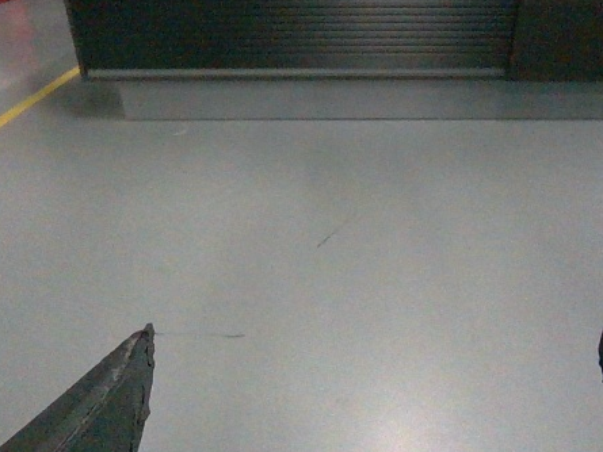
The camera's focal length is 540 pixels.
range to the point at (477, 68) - 1587mm
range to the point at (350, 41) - 1570mm
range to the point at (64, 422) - 77mm
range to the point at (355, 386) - 838mm
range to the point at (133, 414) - 91mm
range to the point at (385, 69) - 1603mm
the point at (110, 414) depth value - 82mm
